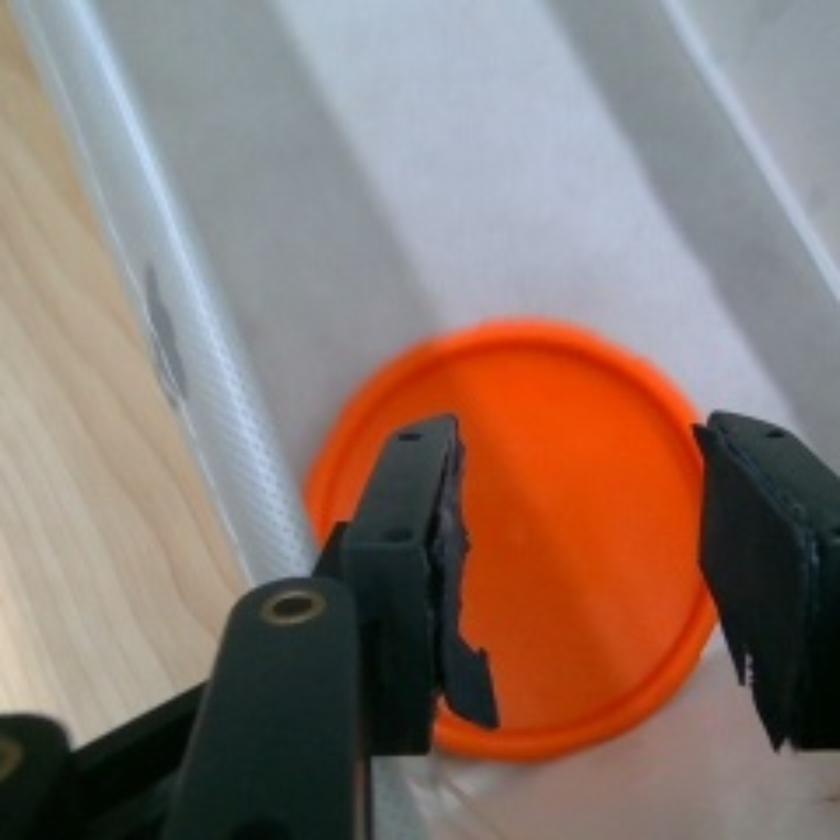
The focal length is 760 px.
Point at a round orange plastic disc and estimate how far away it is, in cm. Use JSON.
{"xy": [589, 617], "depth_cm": 27.6}
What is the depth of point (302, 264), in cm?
30.3
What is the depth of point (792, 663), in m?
0.075
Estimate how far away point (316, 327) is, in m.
0.298
